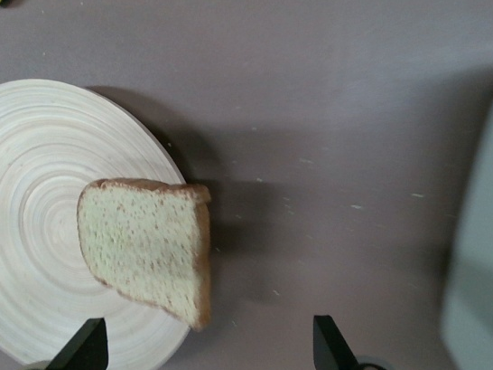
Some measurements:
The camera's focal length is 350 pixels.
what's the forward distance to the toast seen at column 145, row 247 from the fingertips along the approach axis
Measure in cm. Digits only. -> 13.9
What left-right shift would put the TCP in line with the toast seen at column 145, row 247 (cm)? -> left 6.3
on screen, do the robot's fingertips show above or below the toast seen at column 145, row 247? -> below
